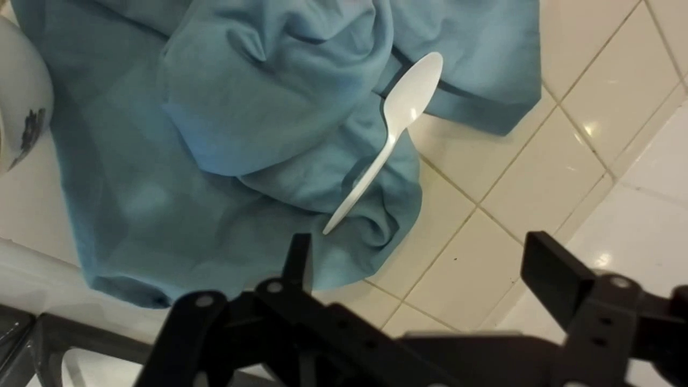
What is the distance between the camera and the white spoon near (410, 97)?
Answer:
23.5 cm
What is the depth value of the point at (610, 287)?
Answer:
11.3 cm
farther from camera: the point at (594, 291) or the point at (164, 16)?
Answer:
The point at (164, 16)
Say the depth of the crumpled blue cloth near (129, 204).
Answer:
22.0 cm
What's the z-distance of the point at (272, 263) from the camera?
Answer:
25.7 cm
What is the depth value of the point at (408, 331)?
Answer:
38.4 cm
